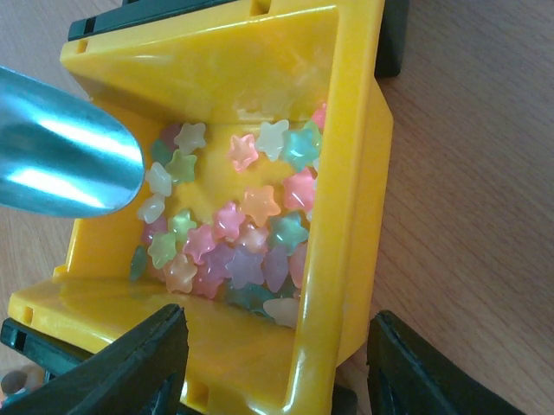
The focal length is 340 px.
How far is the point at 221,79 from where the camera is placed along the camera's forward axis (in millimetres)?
140

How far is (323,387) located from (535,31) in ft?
0.510

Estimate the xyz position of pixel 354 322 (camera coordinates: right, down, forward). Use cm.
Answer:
(2.8, 4.2, 12.1)

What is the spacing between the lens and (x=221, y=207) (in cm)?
18.9

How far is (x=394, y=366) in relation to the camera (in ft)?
0.254

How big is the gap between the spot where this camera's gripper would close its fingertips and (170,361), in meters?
0.031

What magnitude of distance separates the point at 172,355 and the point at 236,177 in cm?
11.6

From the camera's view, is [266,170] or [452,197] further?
[266,170]

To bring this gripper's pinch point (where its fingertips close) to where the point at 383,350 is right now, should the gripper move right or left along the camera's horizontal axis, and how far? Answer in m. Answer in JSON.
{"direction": "right", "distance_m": 0.025}

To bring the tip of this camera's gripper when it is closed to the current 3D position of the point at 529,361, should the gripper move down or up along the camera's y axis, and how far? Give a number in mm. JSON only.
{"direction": "down", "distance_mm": 21}

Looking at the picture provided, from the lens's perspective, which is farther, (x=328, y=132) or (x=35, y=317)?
(x=35, y=317)

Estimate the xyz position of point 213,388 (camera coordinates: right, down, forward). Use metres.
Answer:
(-0.018, 0.050, 0.092)

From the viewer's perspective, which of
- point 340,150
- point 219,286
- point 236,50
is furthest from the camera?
point 219,286

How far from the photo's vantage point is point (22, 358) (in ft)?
0.871

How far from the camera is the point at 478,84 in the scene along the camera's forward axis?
0.141 metres

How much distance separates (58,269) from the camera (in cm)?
18.0

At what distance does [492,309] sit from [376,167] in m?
0.069

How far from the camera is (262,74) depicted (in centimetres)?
13.0

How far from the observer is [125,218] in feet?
0.659

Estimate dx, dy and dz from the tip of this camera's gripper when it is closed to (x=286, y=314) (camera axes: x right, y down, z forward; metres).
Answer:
(0.003, 0.014, 0.056)

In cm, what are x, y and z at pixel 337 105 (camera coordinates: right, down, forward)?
(1.6, -2.7, 8.8)

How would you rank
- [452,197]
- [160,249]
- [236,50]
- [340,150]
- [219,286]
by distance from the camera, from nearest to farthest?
1. [340,150]
2. [236,50]
3. [452,197]
4. [219,286]
5. [160,249]

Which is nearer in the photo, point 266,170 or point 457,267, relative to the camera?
point 457,267

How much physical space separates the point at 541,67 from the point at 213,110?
0.471 feet

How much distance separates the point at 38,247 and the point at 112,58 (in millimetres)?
214

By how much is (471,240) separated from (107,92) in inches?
7.18

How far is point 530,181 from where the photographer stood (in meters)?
0.127
